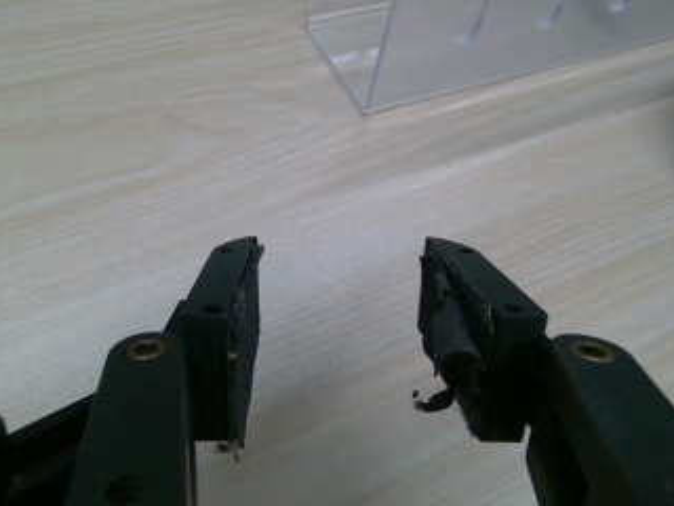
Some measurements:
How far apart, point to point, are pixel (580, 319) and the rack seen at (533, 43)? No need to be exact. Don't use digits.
twelve centimetres

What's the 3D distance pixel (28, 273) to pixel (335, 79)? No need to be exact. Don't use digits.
fourteen centimetres

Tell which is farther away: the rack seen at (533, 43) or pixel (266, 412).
the rack seen at (533, 43)

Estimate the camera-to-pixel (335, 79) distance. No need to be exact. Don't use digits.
twenty centimetres

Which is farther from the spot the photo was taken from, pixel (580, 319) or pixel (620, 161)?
pixel (620, 161)

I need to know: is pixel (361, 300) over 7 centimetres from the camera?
yes

